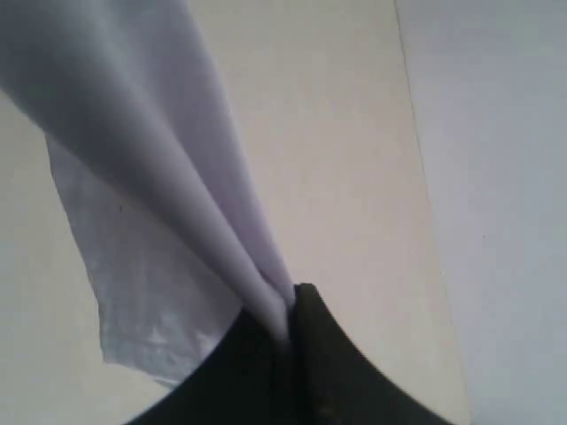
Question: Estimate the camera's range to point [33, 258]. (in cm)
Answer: 38.0 centimeters.

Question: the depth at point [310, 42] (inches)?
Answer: 22.4 inches.

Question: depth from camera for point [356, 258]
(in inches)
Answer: 23.8 inches.

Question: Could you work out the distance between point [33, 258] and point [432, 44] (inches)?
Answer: 21.6 inches.

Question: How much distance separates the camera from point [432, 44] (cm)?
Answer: 61.0 centimeters.

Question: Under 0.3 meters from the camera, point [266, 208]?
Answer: No.

